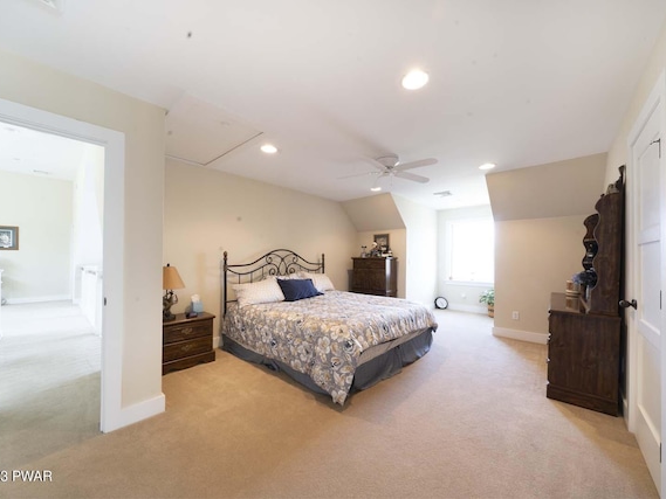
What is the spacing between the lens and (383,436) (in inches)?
76.7

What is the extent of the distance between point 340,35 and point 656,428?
2.95 metres

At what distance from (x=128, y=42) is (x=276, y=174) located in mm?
2550

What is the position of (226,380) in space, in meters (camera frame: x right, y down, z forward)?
(-1.11, 1.37, 2.84)

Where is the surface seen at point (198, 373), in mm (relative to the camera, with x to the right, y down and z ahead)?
(-1482, 1371, 3015)

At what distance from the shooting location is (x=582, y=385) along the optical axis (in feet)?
7.65

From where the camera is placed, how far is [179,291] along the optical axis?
361cm

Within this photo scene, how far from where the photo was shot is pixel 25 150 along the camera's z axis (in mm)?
4792

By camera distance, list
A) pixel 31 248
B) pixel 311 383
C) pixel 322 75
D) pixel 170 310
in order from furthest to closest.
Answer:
pixel 31 248
pixel 170 310
pixel 311 383
pixel 322 75

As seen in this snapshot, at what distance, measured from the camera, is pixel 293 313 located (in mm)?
3076

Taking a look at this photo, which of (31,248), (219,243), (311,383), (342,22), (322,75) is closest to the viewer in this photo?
(342,22)

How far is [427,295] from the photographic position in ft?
21.4

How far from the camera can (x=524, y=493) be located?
1468 millimetres

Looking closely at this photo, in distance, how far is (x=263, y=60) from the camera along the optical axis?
169 centimetres

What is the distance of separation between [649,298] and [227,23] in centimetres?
299

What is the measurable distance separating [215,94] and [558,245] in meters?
4.93

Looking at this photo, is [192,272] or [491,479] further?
[192,272]

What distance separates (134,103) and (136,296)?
151 centimetres

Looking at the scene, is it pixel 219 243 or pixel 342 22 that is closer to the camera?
pixel 342 22

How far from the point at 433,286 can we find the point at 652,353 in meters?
5.15

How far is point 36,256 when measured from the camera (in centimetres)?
675

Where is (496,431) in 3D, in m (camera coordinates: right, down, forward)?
(1.23, 1.37, 2.00)
